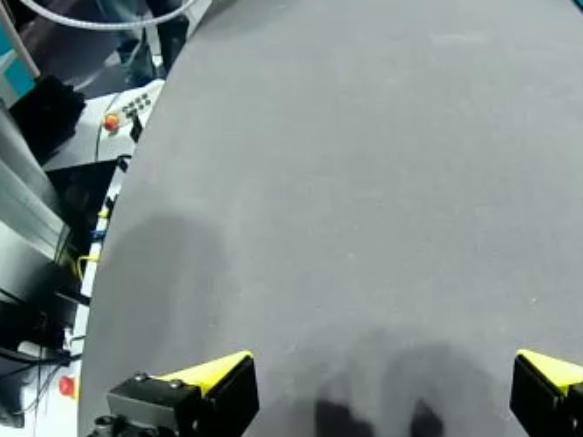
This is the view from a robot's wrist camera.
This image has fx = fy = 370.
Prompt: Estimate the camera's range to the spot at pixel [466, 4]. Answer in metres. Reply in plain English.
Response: From the lens, the spot at pixel [466, 4] is about 0.419 metres away.

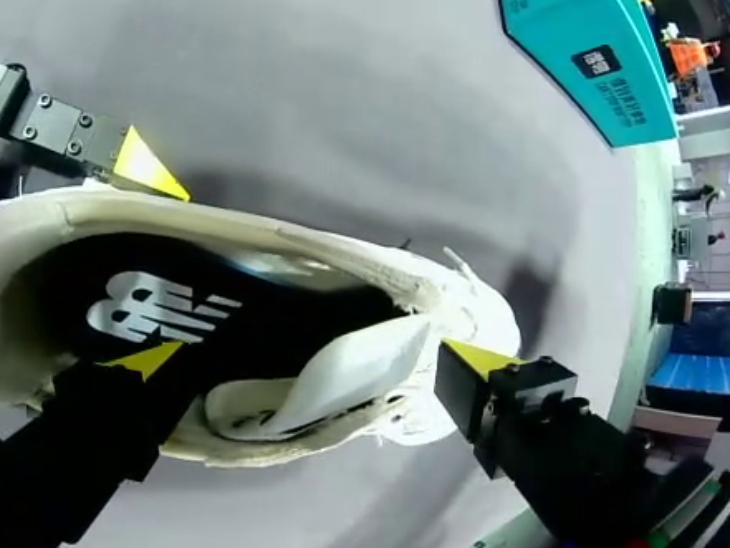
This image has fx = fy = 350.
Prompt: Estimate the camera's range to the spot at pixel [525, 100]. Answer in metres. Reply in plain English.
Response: From the lens, the spot at pixel [525, 100] is about 0.309 metres away.

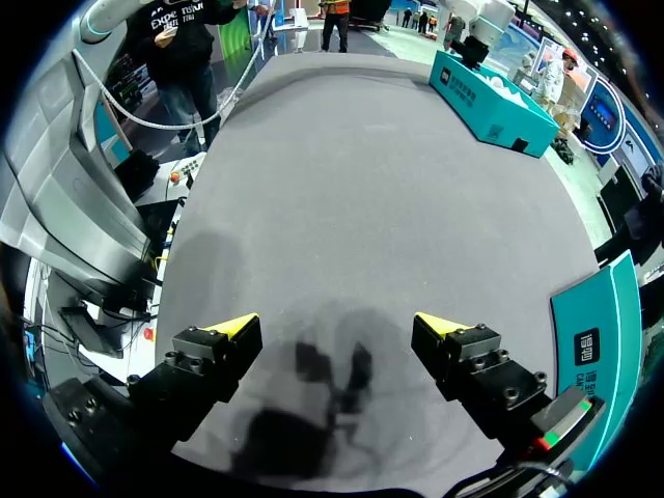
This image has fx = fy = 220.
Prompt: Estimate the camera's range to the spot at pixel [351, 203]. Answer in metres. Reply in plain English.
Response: From the lens, the spot at pixel [351, 203] is about 0.306 metres away.

